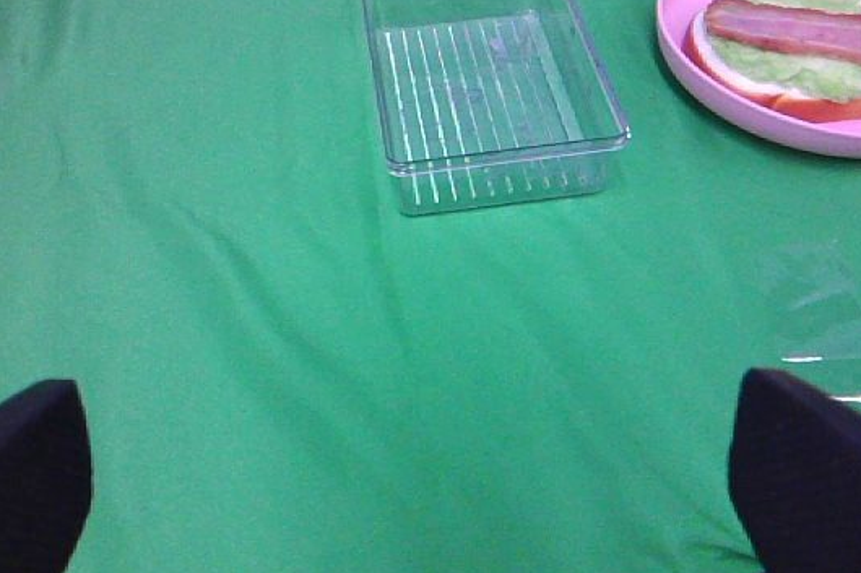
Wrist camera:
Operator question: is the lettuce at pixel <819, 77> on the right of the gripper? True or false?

true

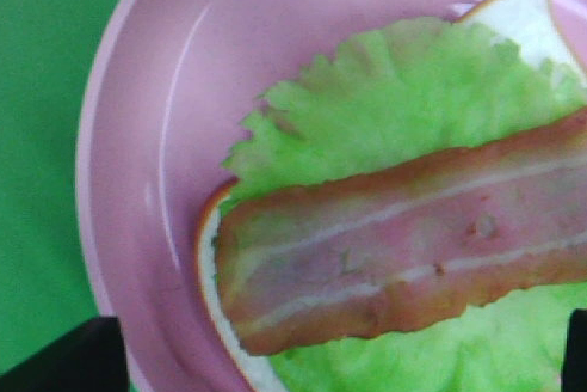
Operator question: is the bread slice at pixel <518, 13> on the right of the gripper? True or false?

true

